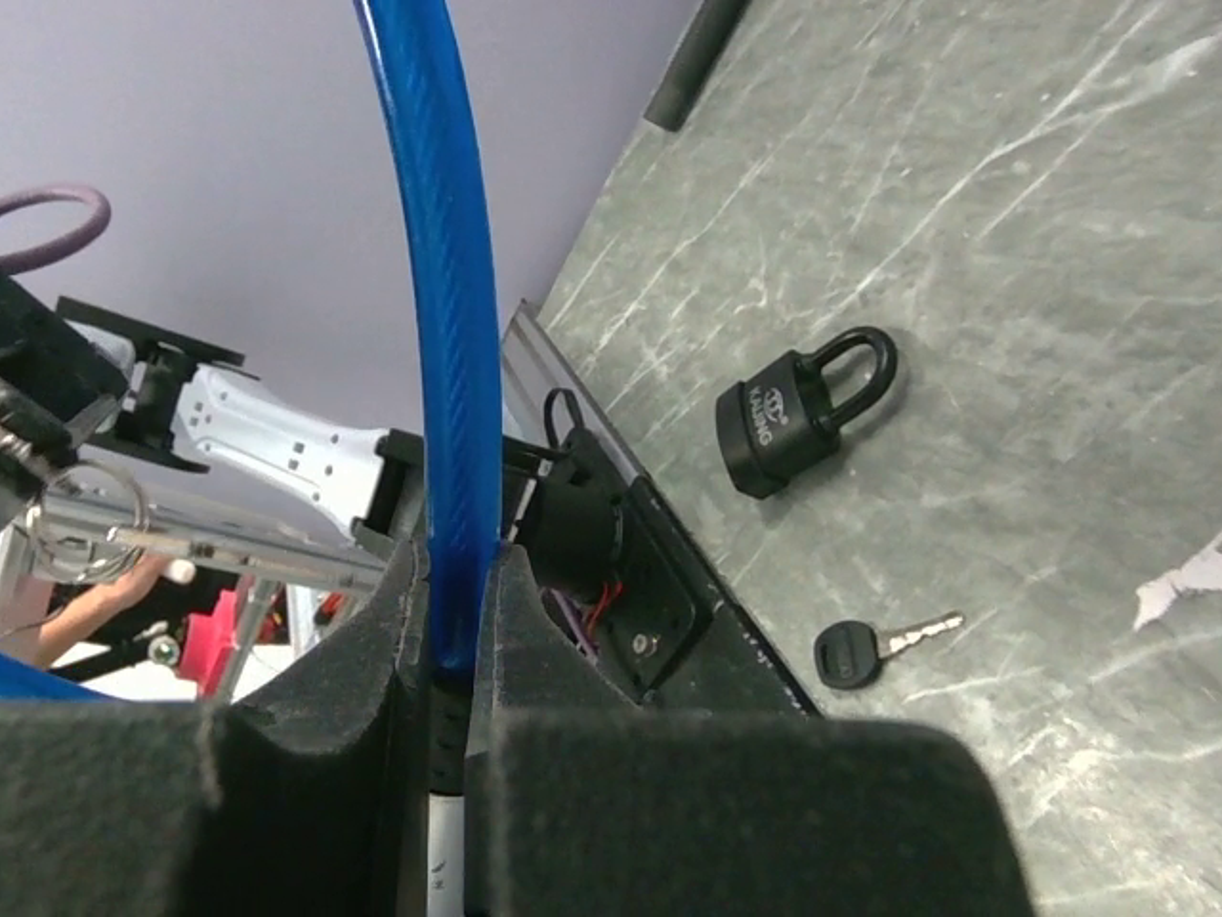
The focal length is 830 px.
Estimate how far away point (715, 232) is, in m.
0.503
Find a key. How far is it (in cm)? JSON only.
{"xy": [852, 650], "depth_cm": 32.8}
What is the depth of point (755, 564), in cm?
39.7
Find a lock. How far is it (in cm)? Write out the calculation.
Position in the image: (779, 421)
Endpoints: (724, 459), (894, 345)
Size in the image = √((894 − 724)² + (459 − 345)²) = 205 px
Physical size ≈ 8.8 cm
Depth = focal length × physical size ÷ size in the image = 830 × 8.8 ÷ 205 = 35.6 cm
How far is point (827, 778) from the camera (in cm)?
3.2
